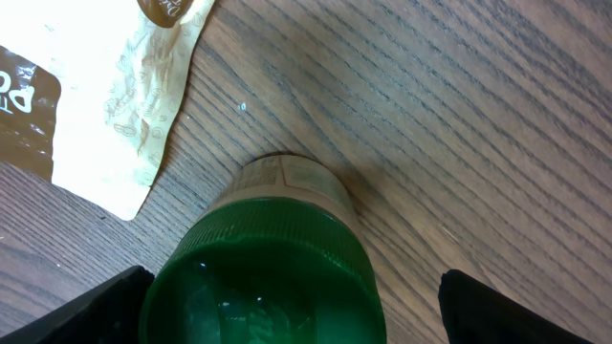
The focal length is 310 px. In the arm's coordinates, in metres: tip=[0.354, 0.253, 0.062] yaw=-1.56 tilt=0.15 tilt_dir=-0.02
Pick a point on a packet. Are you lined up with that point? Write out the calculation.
Packet: pixel (97, 53)
Where the gripper would land: (302, 284)
Gap right in the picture ≈ -0.079 m
Gap up in the picture ≈ 0.071 m
Picture right, in the arm's axes = (cos(yaw), sin(yaw)) = (cos(-1.56), sin(-1.56)) = (0.011, -1.000)
Picture up, in the arm's axes = (-sin(yaw), cos(yaw)) = (1.000, 0.011)
Move = gap right × picture right + gap up × picture up = -0.079 × (0.011, -1.000) + 0.071 × (1.000, 0.011) = (0.070, 0.080) m
Target = tip + move = (0.354, 0.253) + (0.070, 0.080) = (0.424, 0.333) m
Distance to move = √(0.070² + 0.080²) = 0.106 m
Lined up (within 0.02 m)? 0.106 ≥ 0.02, so no
